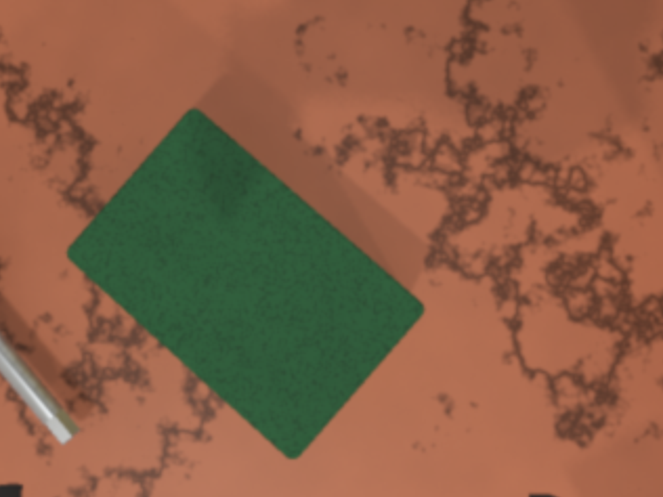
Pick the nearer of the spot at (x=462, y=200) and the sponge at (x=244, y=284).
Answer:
The sponge at (x=244, y=284)
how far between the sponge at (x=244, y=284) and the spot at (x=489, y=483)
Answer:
0.120m
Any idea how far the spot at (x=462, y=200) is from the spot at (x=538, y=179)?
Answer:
0.029m
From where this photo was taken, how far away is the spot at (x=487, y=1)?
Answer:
0.252m
